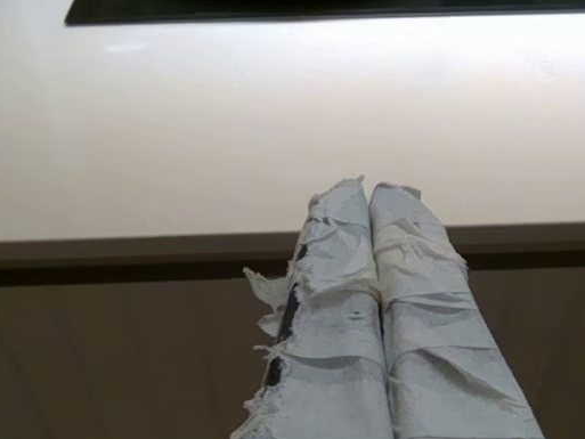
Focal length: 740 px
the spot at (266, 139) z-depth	20.3 inches
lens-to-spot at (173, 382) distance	20.7 inches
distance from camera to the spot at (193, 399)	21.2 inches
